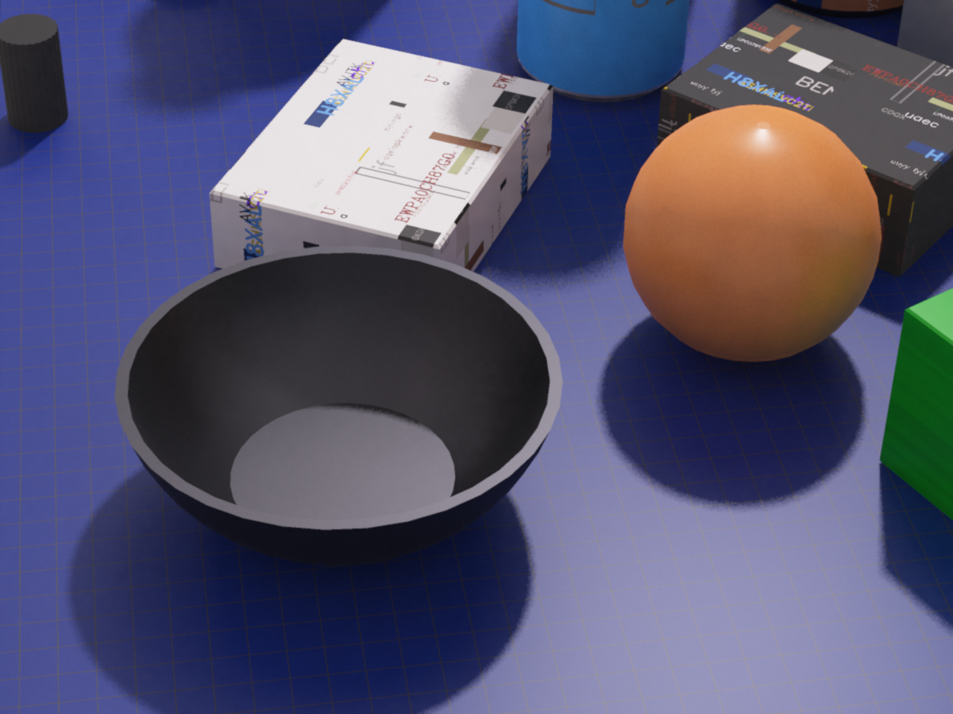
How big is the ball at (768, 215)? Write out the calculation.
Physical span: about 6.5 cm
Edge pixels: (660, 324), (842, 143)
Span in pixels = sqrt((842 - 660)^2 + (324 - 143)^2) = 257 px
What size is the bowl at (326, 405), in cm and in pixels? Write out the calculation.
Physical span: about 10.3 cm
Edge pixels: (117, 405), (559, 405)
Span in pixels = 559 - 117 = 442 px
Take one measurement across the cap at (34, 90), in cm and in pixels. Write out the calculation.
Physical span: about 3.5 cm
Edge pixels: (25, 14), (39, 132)
Span in pixels = sqrt((39 - 25)^2 + (132 - 14)^2) = 119 px
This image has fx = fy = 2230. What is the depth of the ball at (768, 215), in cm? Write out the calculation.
Depth = focal length * physical span / span in pixels = 2230 * 6.5 / 257 = 56.4 cm
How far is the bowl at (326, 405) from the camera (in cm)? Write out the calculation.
Depth = focal length * physical span / span in pixels = 2230 * 10.3 / 442 = 52.0 cm
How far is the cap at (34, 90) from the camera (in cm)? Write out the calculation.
Depth = focal length * physical span / span in pixels = 2230 * 3.5 / 119 = 65.6 cm
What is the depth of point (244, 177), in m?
0.612
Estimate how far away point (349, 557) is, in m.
0.504
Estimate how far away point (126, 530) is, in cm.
54.0
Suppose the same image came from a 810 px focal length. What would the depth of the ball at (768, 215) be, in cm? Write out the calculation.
Depth = focal length * physical span / span in pixels = 810 * 6.5 / 257 = 20.5 cm
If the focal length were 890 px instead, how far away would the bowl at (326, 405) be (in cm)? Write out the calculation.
Depth = focal length * physical span / span in pixels = 890 * 10.3 / 442 = 20.7 cm
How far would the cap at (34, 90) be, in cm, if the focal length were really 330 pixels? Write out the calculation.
Depth = focal length * physical span / span in pixels = 330 * 3.5 / 119 = 9.7 cm
